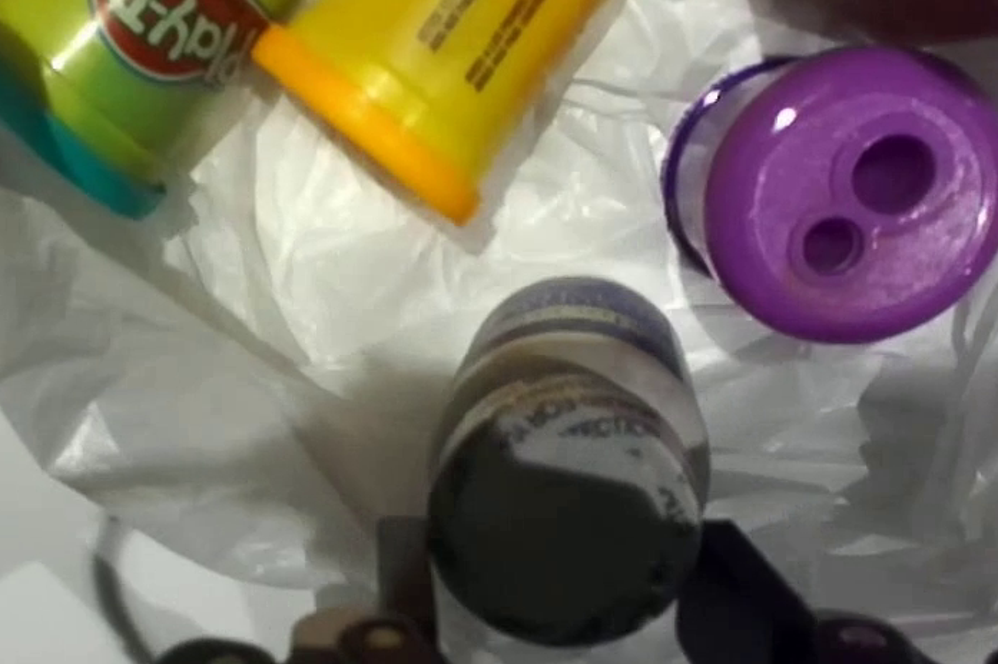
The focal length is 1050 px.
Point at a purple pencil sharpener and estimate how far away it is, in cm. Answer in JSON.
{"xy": [846, 193], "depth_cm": 15.8}
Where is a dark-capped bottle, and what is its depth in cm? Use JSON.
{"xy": [570, 472], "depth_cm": 14.4}
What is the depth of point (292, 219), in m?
0.228
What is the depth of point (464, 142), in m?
0.178
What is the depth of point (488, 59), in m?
0.175
